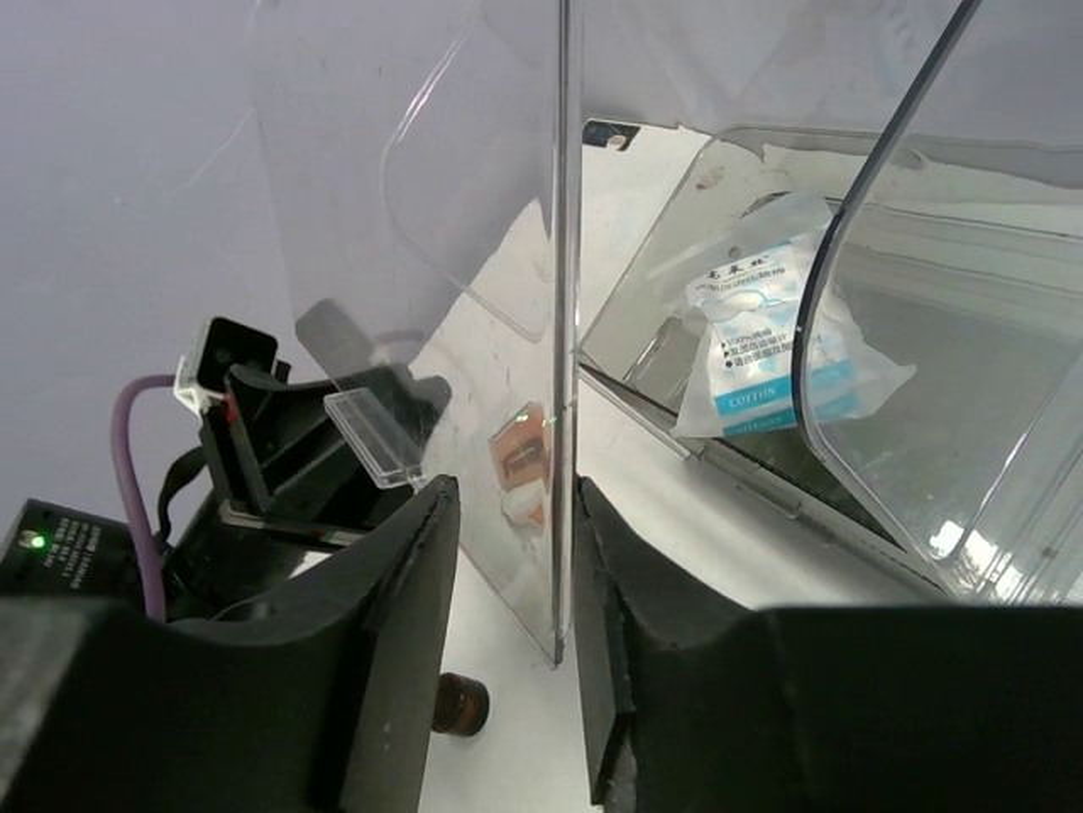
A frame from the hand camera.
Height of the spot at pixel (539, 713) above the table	0.0 cm
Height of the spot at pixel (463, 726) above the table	1.8 cm
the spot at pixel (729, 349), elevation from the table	17.9 cm
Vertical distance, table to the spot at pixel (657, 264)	15.3 cm
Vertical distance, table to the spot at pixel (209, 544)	29.7 cm
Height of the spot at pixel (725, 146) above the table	16.4 cm
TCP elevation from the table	32.5 cm
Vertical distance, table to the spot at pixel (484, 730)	0.0 cm
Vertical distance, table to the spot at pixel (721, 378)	18.0 cm
